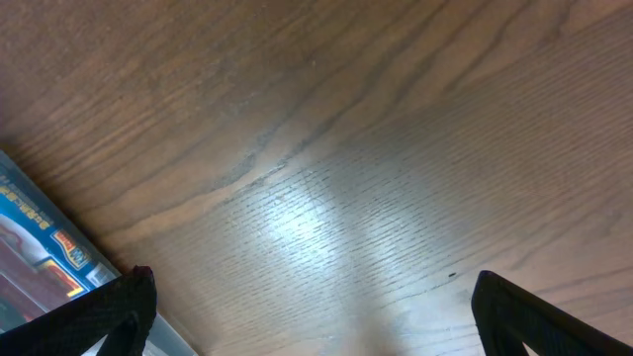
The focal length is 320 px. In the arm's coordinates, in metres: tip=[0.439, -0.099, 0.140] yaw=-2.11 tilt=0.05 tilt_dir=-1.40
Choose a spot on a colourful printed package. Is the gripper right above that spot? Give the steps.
Colourful printed package: at (53, 266)
Going straight down, the gripper lands at: (307, 144)
Error right in the image: about -0.195 m
Error up in the image: about -0.090 m
Image right, in the arm's axes = (cos(yaw), sin(yaw)) = (cos(-2.11), sin(-2.11)) = (-0.513, -0.858)
Image up, in the arm's axes = (-sin(yaw), cos(yaw)) = (0.858, -0.513)
Move = error right * image right + error up * image up = -0.195 * (-0.513, -0.858) + (-0.090) * (0.858, -0.513) = (0.023, 0.213) m
Goal = tip + move = (0.439, -0.099) + (0.023, 0.213) = (0.462, 0.114) m
Distance to move = sqrt(0.023^2 + 0.213^2) = 0.214 m
Lined up (within 0.02 m)? 0.214 >= 0.02, so no
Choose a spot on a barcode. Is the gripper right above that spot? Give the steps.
Barcode: at (100, 276)
Going straight down, the gripper lands at: (307, 144)
Error right in the image: about -0.169 m
Error up in the image: about -0.107 m
Image right, in the arm's axes = (cos(yaw), sin(yaw)) = (cos(-2.11), sin(-2.11)) = (-0.513, -0.858)
Image up, in the arm's axes = (-sin(yaw), cos(yaw)) = (0.858, -0.513)
Move = error right * image right + error up * image up = -0.169 * (-0.513, -0.858) + (-0.107) * (0.858, -0.513) = (-0.005, 0.200) m
Goal = tip + move = (0.439, -0.099) + (-0.005, 0.200) = (0.434, 0.101) m
Distance to move = sqrt((-0.005)^2 + 0.200^2) = 0.200 m
Lined up (within 0.02 m)? 0.200 >= 0.02, so no
